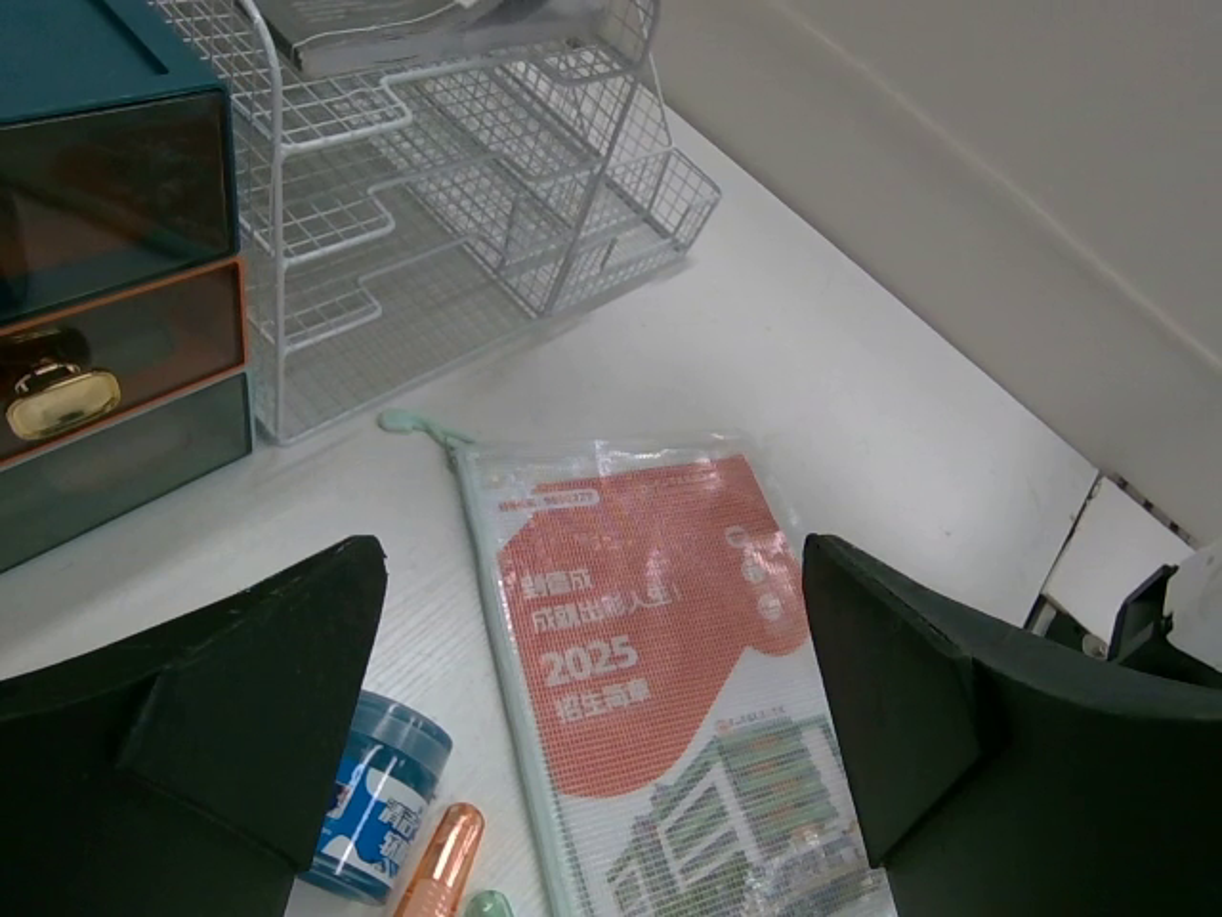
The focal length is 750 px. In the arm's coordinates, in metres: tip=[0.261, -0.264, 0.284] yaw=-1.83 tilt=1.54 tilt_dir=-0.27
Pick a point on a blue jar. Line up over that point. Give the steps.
Blue jar: at (396, 753)
Going straight down, the gripper lands at: (423, 830)
Error right in the image ≈ -0.021 m
Error up in the image ≈ 0.018 m
Image right, in the arm's axes = (cos(yaw), sin(yaw)) = (cos(-1.83), sin(-1.83)) = (-0.256, -0.967)
Image up, in the arm's axes = (-sin(yaw), cos(yaw)) = (0.967, -0.256)
Move = error right × image right + error up × image up = -0.021 × (-0.256, -0.967) + 0.018 × (0.967, -0.256) = (0.023, 0.016) m
New position = tip + move = (0.261, -0.264) + (0.023, 0.016) = (0.284, -0.248) m
Length of the move = √(0.023² + 0.016²) = 0.028 m
Lined up before the move (within 0.02 m)? 0.028 ≥ 0.02, so no
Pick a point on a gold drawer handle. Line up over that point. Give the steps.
Gold drawer handle: at (62, 396)
Going straight down, the gripper lands at: (423, 830)
Error right in the image ≈ -0.171 m
Error up in the image ≈ 0.118 m
Image right, in the arm's axes = (cos(yaw), sin(yaw)) = (cos(-1.83), sin(-1.83)) = (-0.256, -0.967)
Image up, in the arm's axes = (-sin(yaw), cos(yaw)) = (0.967, -0.256)
Move = error right × image right + error up × image up = -0.171 × (-0.256, -0.967) + 0.118 × (0.967, -0.256) = (0.158, 0.135) m
New position = tip + move = (0.261, -0.264) + (0.158, 0.135) = (0.419, -0.129) m
Length of the move = √(0.158² + 0.135²) = 0.208 m
Lined up before the move (within 0.02 m)? 0.208 ≥ 0.02, so no
